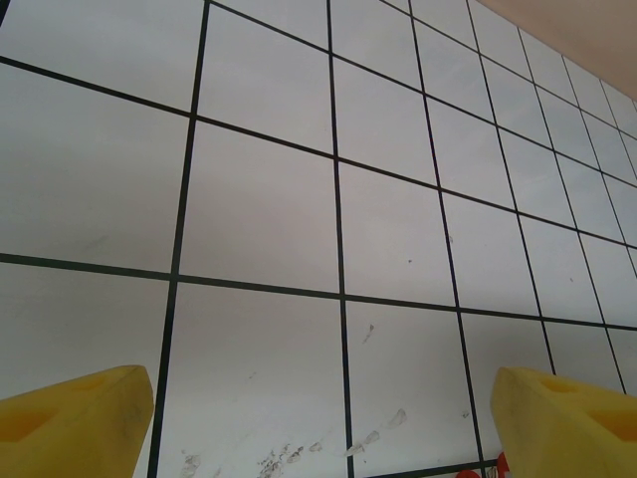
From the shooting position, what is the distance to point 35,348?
161mm

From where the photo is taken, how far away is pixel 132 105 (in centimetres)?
21.8

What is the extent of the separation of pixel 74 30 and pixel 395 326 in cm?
25.6

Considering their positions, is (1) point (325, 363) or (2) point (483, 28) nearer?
(1) point (325, 363)

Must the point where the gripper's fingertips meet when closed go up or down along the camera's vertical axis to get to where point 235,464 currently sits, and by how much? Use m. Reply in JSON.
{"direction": "down", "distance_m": 0.070}

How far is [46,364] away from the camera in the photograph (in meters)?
0.161

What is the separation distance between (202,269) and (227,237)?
0.077 ft

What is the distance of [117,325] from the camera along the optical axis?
0.584 ft

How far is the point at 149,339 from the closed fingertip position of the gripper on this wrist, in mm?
119

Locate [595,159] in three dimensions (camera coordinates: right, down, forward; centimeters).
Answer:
(35.9, -10.4, 50.1)

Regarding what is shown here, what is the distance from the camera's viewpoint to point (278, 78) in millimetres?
279

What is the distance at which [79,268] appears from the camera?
0.178m

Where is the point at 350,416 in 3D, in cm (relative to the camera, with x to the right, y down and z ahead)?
(1.9, 9.7, 21.8)

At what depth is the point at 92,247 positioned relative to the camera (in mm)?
184

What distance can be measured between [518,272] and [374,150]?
0.165 m

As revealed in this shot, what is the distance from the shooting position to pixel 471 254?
31.6cm

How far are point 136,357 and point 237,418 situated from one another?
5.6 centimetres

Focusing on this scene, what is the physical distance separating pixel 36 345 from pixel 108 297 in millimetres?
33

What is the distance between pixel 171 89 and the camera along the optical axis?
0.234 metres

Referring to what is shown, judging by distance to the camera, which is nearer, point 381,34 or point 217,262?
point 217,262

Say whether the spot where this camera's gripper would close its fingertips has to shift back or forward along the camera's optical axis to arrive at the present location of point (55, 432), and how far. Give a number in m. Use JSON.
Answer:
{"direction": "back", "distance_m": 0.031}

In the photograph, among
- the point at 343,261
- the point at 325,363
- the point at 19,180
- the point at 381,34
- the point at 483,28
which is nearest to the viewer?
the point at 19,180

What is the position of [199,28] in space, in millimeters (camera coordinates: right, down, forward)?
(-78, -142, 260)

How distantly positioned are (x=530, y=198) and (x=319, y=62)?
9.72 inches

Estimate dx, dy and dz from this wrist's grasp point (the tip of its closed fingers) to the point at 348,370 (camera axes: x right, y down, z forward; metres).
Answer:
(0.017, 0.041, 0.133)

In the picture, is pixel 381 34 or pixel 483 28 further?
pixel 483 28

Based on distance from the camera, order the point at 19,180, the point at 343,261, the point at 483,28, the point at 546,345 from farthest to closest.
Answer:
1. the point at 483,28
2. the point at 546,345
3. the point at 343,261
4. the point at 19,180
